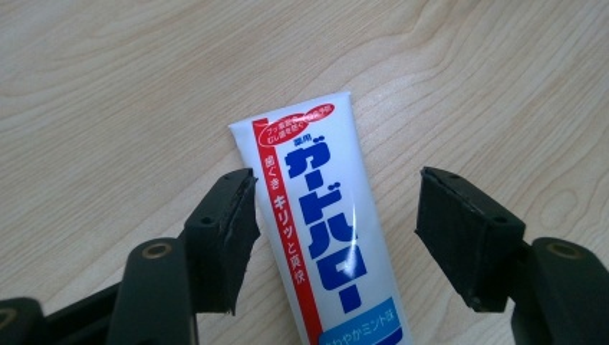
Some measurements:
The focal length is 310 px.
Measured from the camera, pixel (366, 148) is 6.2 inches away.
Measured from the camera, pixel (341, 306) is 4.4 inches away.
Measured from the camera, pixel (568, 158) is 6.2 inches away.
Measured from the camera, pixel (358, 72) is 6.6 inches away.
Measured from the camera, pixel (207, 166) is 6.1 inches away.
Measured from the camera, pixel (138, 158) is 6.1 inches away.
